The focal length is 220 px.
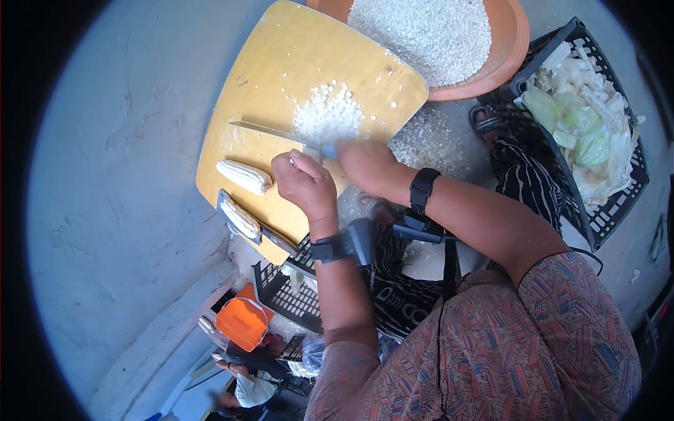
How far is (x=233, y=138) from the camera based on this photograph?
1.404 ft

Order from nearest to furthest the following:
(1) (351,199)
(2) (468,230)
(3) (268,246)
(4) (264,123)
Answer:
(2) (468,230) → (4) (264,123) → (3) (268,246) → (1) (351,199)

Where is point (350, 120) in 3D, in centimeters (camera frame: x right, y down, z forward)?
(-1.0, -17.6, 34.1)

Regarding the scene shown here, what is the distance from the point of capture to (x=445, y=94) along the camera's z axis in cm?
36.0

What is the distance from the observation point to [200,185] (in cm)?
53.4

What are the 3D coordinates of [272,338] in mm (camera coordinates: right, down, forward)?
(-688, 953, 1497)

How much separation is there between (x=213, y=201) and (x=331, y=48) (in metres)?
0.53

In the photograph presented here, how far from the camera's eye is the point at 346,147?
307 millimetres

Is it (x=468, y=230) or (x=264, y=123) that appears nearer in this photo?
(x=468, y=230)

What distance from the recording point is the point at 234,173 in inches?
16.57

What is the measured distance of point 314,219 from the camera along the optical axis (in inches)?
12.34

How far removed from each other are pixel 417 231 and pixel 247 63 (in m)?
0.48

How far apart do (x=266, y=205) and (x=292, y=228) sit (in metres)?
0.09

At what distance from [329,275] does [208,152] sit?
48.1 centimetres

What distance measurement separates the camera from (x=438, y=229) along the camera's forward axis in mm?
269

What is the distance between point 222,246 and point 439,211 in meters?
1.19

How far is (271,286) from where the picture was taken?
826 millimetres

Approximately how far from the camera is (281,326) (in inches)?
55.60

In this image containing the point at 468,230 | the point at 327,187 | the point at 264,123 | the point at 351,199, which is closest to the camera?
the point at 468,230

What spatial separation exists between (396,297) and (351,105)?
1.158 ft

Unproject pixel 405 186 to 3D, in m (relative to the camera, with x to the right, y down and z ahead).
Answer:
(0.060, -0.045, 0.259)

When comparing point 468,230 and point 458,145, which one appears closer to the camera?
point 468,230

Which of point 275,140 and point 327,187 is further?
point 275,140
